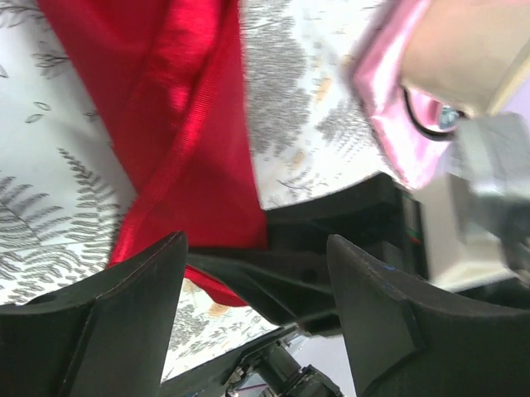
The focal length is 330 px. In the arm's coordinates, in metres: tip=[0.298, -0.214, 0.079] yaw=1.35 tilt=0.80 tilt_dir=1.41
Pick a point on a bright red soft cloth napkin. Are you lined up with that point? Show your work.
Bright red soft cloth napkin: pixel (157, 62)
Going straight down, the gripper lands at: (174, 174)
Error right in the picture ≈ -0.009 m
Error up in the picture ≈ 0.076 m
Picture right, in the arm's axes = (cos(yaw), sin(yaw)) = (cos(1.35), sin(1.35)) = (0.219, 0.976)
Picture up, in the arm's axes = (-sin(yaw), cos(yaw)) = (-0.976, 0.219)
Move = error right · picture right + error up · picture up = -0.009 · (0.219, 0.976) + 0.076 · (-0.976, 0.219) = (-0.076, 0.008) m
New position = tip + move = (0.298, -0.214) + (-0.076, 0.008) = (0.222, -0.206) m
Distance to move = √((-0.076)² + 0.008²) = 0.076 m
Lined up (within 0.02 m)? 0.076 ≥ 0.02, so no
